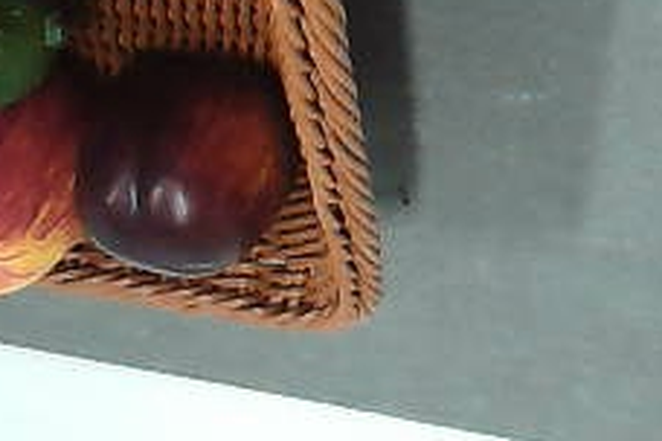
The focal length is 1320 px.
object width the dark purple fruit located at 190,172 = 61 mm.
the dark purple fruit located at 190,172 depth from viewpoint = 366 mm.
